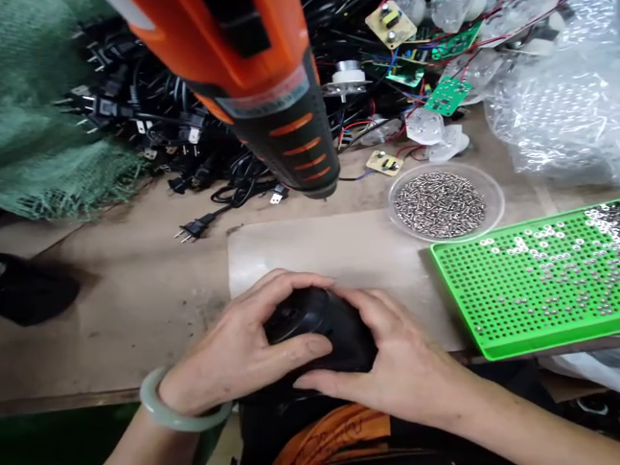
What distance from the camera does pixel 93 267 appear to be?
43.0 centimetres

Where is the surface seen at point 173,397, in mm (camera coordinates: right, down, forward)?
(-95, 155, 235)

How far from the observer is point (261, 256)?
375 mm

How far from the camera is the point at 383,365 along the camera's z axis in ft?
0.765

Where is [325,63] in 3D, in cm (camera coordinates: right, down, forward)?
(1.6, -22.7, 29.6)

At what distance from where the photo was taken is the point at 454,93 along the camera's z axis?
0.896ft

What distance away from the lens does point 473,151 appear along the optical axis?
346 mm

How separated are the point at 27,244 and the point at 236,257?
0.991 feet

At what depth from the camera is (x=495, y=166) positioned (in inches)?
13.26

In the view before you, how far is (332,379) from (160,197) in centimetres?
35.5

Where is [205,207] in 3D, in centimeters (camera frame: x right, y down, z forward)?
(-13.2, -4.3, 40.6)

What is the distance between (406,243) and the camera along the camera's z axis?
33.8 centimetres

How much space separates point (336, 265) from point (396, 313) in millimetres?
112

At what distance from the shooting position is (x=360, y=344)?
25.1cm

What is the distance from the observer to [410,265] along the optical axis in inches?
13.01

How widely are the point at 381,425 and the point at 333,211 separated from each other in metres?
0.310

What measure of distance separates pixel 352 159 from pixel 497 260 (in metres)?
0.228

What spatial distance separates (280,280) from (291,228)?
0.133m
